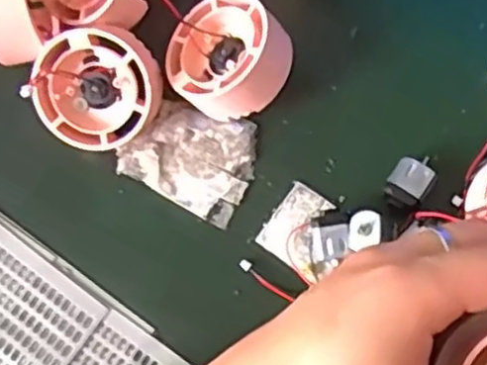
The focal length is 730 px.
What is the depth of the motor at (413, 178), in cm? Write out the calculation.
Endpoints: (423, 161), (397, 202)
Physical size ≈ 2.3 cm
Size in pixels = √((423 - 397)² + (202 - 161)²) = 49 px
Distance = focal length · physical size / size in pixels = 730 · 2.3 / 49 = 34.3 cm
